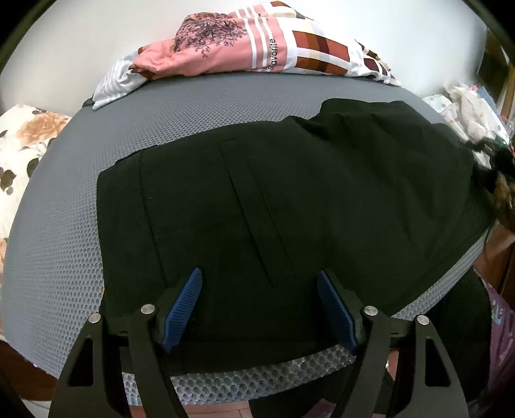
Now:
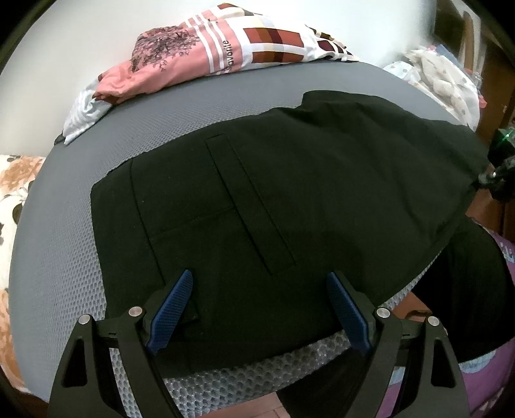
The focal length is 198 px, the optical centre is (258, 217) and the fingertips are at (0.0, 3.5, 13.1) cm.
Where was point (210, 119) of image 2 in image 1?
[239, 117]
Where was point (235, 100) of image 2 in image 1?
[269, 101]
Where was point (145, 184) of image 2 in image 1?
[153, 180]
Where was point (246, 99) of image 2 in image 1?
[279, 103]
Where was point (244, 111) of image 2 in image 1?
[274, 114]
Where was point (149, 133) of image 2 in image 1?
[175, 120]
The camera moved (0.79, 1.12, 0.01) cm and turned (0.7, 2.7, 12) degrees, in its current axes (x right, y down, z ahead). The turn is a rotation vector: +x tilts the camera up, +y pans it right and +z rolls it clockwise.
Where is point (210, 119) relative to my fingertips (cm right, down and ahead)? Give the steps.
Match in image 1: (239, 117)
Lens distortion: too large to triangulate
Depth ≈ 23.8 cm
Right of the camera ≈ -6.4 cm
Down from the camera ≈ -13.3 cm
Offset = (right, down, depth) - fingertips = (-6.4, -13.3, 23.8) - (0.0, 3.5, 13.1) = (-6.4, -16.8, 10.7) cm
Between the fingers? no
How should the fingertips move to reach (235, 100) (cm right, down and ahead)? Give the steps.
Match in image 1: (269, 101)
Lens distortion: too large to triangulate
Depth ≈ 27.1 cm
Right of the camera ≈ -3.5 cm
Down from the camera ≈ -18.5 cm
Offset = (right, down, depth) - fingertips = (-3.5, -18.5, 27.1) - (0.0, 3.5, 13.1) = (-3.5, -22.0, 14.0) cm
Between the fingers? no
